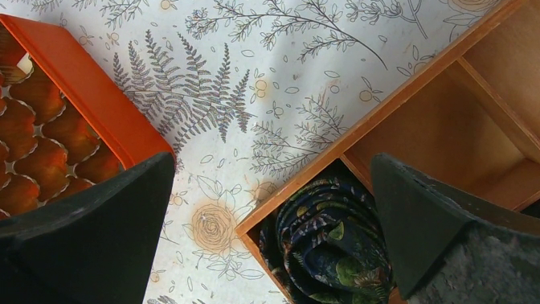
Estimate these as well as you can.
Question: If this photo were printed mirror-reversed across a two-page spread, which page would the wooden divided box located at 443,137 be on, right or left?
Answer: left

Question: If the wooden divided box located at 443,137 gets towed away from the middle of the image, which side goes last, right or left?
Answer: left

